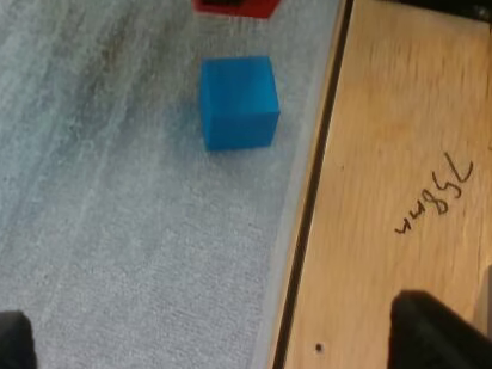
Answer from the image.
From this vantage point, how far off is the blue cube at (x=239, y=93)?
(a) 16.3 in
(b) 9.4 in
(a) 16.3 in
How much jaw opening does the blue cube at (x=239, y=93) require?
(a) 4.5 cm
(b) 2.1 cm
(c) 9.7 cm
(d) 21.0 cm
(a) 4.5 cm
